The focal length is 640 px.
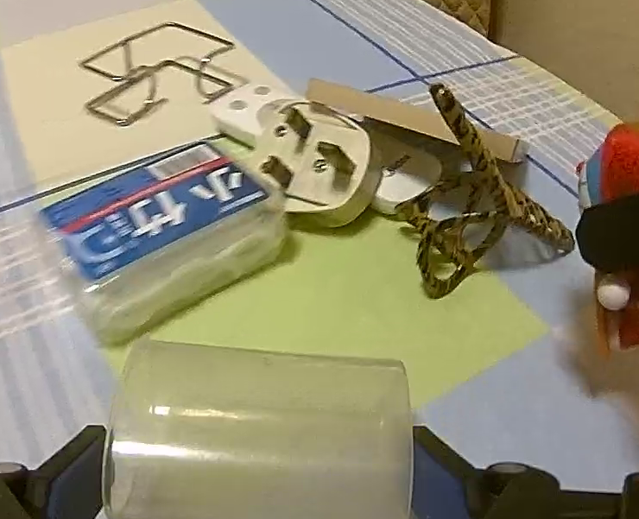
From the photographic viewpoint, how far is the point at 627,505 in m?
0.083

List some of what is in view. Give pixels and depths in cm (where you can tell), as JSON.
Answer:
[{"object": "blue-labelled box", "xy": [164, 233], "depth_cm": 21.8}, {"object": "white plug", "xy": [319, 160], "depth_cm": 25.7}, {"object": "clear plastic cup", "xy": [259, 440]}]

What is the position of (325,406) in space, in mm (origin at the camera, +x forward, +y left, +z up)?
(144, -1, -33)

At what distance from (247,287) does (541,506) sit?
169mm

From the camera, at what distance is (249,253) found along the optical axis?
24.0 centimetres

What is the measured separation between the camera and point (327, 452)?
0.137 meters

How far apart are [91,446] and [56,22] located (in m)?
0.375

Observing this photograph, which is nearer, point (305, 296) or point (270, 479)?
point (270, 479)

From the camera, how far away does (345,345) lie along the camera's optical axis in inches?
8.91

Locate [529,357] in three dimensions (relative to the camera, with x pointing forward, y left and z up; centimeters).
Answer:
(22.6, -7.7, -3.5)

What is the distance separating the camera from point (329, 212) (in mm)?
253

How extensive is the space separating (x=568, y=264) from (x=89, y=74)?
11.09 inches

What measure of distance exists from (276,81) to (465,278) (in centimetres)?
16.9

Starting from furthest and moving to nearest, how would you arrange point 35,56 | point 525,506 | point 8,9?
point 8,9 > point 35,56 > point 525,506

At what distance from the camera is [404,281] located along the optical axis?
0.822 feet

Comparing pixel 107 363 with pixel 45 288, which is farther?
pixel 45 288

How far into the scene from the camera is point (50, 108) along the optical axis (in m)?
0.328

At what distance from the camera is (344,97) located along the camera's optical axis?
25.9 cm
